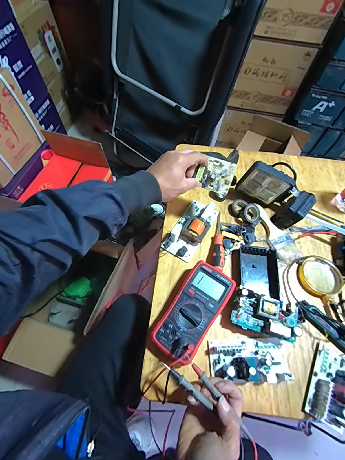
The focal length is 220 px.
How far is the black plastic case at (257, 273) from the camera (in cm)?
49.5
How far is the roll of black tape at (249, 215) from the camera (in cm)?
55.9
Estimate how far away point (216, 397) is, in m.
0.339
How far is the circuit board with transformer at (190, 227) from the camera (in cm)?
53.7
